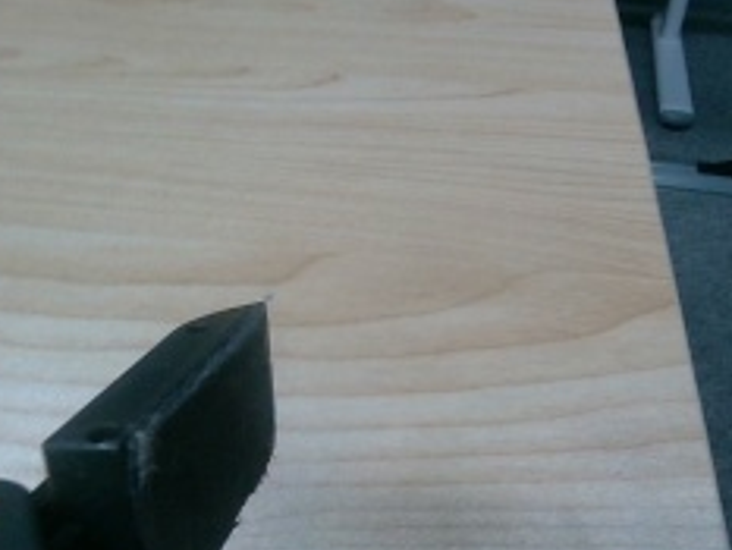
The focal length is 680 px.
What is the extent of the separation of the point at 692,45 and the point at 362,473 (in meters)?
1.607

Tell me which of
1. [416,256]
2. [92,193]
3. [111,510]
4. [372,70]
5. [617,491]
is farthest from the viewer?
[372,70]

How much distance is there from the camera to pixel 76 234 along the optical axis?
196 mm

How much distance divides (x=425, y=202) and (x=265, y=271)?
5.1 centimetres

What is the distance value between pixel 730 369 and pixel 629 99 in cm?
77.5

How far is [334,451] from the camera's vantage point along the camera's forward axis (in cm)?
14.2

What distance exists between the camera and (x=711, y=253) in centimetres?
103.9

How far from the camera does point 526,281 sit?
0.571ft

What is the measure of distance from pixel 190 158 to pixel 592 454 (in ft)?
0.486

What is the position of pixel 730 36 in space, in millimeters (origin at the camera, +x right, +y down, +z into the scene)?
(837, -552, 1492)

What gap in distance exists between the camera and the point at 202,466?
78mm

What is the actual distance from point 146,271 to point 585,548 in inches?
4.96

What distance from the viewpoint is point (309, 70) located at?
257mm

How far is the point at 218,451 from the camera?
0.082 meters

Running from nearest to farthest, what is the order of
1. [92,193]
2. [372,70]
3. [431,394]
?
[431,394] → [92,193] → [372,70]

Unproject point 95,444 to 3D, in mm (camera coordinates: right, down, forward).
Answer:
(-24, 15, 65)

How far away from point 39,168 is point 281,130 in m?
0.071

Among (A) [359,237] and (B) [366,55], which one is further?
(B) [366,55]

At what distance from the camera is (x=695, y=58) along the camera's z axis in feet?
4.651

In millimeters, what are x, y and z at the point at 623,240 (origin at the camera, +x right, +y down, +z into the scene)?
(72, -10, 184)

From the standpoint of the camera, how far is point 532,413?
145 mm

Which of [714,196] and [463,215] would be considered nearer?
[463,215]

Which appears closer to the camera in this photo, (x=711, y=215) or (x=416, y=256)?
(x=416, y=256)
